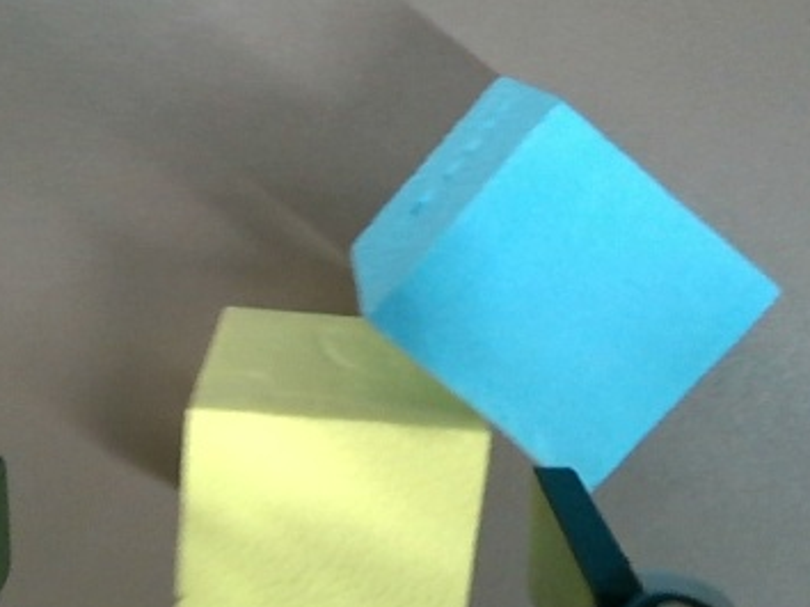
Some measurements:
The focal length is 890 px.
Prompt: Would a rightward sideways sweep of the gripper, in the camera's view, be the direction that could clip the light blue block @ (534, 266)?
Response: yes

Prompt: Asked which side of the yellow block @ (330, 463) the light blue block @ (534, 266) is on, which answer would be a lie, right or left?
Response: left

